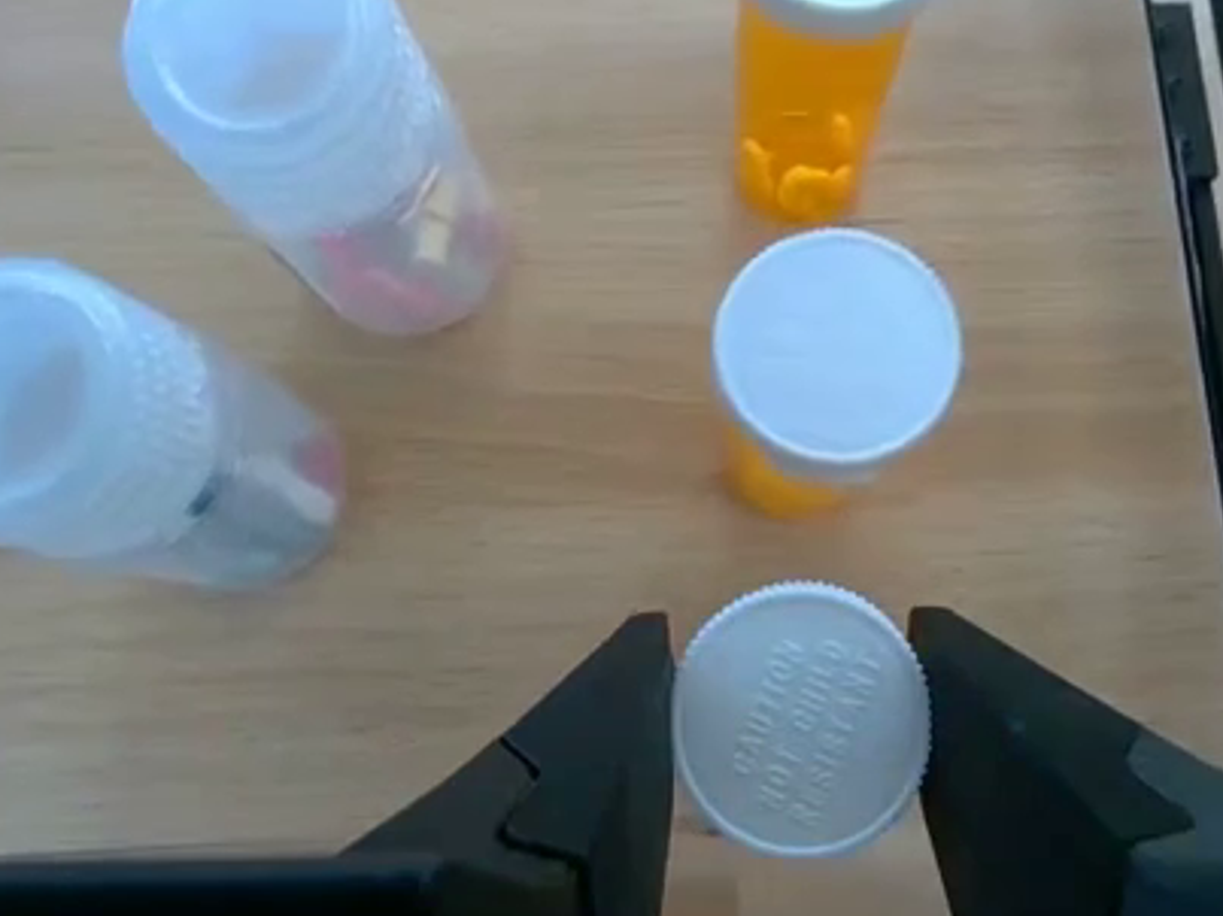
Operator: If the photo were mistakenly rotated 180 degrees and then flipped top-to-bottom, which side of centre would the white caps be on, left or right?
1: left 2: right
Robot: 1: left
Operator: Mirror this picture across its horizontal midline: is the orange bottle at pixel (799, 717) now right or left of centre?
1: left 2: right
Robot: 2: right
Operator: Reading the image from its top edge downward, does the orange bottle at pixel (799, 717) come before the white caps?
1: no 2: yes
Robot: 1: no
